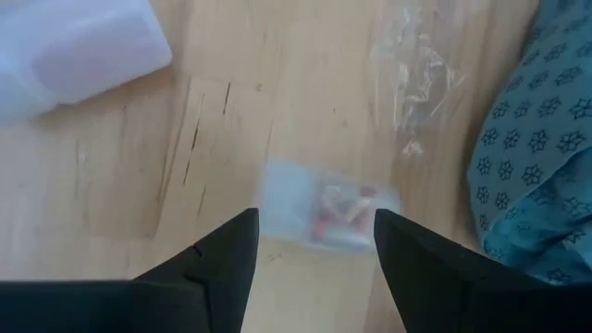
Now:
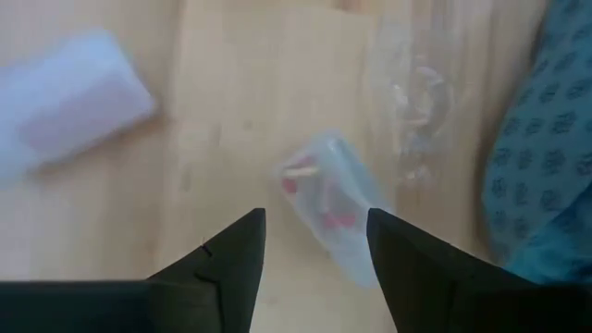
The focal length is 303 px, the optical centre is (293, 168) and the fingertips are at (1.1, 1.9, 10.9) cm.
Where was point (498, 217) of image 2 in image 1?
[479, 193]
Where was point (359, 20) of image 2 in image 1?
out of view
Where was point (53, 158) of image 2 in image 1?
[67, 102]
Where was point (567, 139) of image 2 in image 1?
[551, 120]
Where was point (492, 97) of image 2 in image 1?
[484, 84]
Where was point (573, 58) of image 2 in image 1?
[562, 49]
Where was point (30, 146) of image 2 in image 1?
[40, 85]
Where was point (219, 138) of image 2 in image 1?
[228, 97]
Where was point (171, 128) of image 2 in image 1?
[181, 81]
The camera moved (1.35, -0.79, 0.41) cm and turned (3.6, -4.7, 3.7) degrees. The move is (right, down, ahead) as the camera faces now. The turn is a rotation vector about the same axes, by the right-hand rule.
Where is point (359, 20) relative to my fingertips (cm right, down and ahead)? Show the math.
In image 1: out of view, so can't triangulate
Estimated depth ~ 15.0 cm
Right of the camera = (x - centre x) * depth / focal length = (359 - 293) * 15.0 / 303 = 3.3 cm
Down from the camera = (y - centre y) * depth / focal length = (20 - 168) * 15.0 / 303 = -7.3 cm
Offset = (right, down, depth) - fingertips = (3.3, -7.3, 15.0) - (1.1, 1.9, 10.9) = (2.2, -9.2, 4.1) cm
Is that point where the fingertips would close? no
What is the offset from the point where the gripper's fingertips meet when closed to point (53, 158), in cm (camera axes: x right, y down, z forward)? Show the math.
In image 1: (67, 102)
Lens distortion: small
Corrected for the turn = (67, 102) rotated by (-3.6, 4.7, -3.7) degrees = (103, 138)
Disparity in x = 103 - 53 = 50 px
Pixels from centre = 103 - 293 = -190 px
Depth = (focal length * move right - pixels from centre * move ahead) / disparity = (303 * 1.35 - (-190) * 0.41) / 50 = (409.05 - (-77.9)) / 50 = 486.95 / 50 = 9.7 cm
Right of the camera = (x - centre x) * depth / focal length = (53 - 293) * 9.7 / 303 = -7.7 cm
Down from the camera = (y - centre y) * depth / focal length = (158 - 168) * 9.7 / 303 = -0.3 cm
Offset = (right, down, depth) - fingertips = (-7.7, -0.3, 9.7) - (1.1, 1.9, 10.9) = (-8.8, -2.2, -1.2) cm
Is that point where the fingertips would close? no
